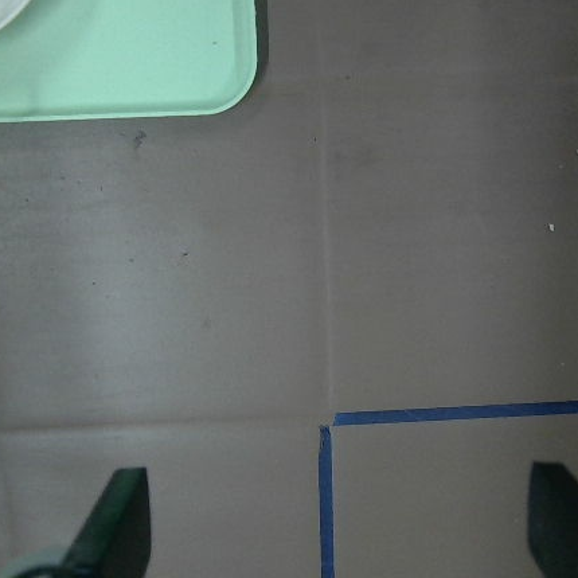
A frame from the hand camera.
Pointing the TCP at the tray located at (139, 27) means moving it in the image up.
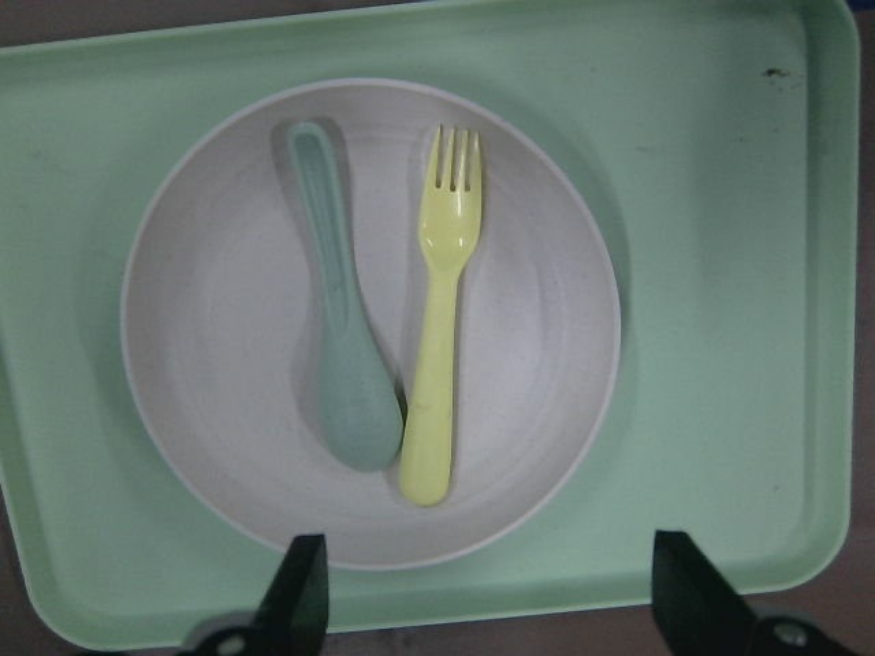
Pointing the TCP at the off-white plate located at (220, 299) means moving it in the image up.
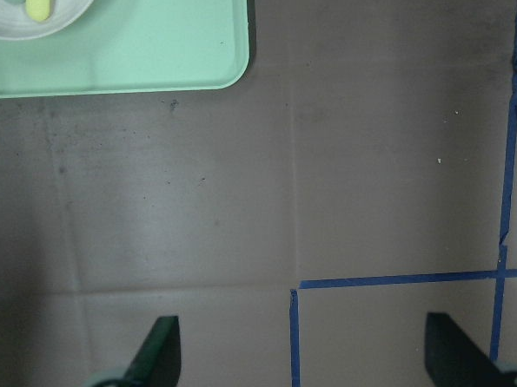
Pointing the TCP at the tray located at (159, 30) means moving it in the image up.
